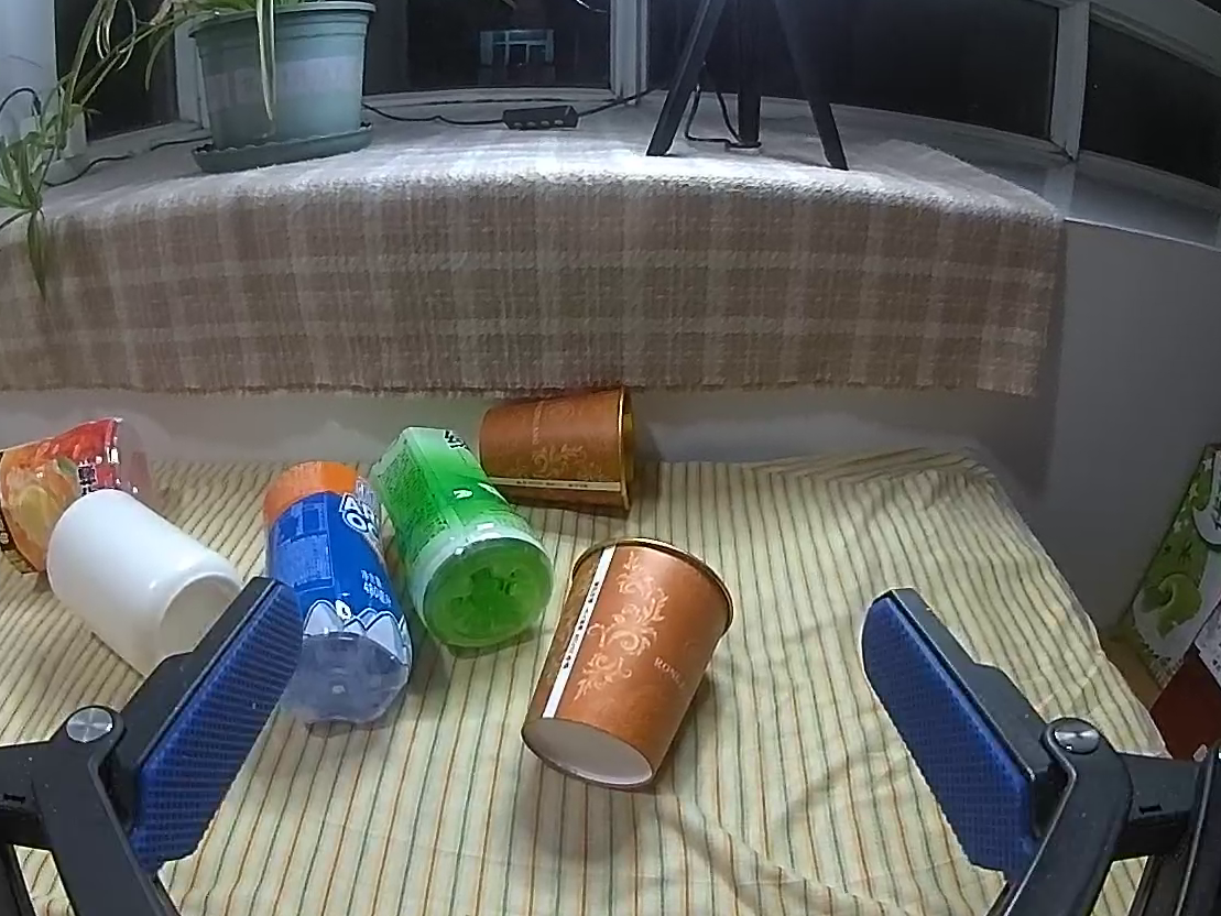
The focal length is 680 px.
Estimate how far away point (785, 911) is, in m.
0.180
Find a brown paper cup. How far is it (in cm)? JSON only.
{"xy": [628, 668], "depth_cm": 22.8}
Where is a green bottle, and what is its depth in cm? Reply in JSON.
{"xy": [462, 558], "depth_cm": 28.0}
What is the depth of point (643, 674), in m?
0.228
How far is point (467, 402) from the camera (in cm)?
41.6
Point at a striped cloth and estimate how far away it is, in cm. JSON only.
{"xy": [462, 889], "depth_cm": 19.3}
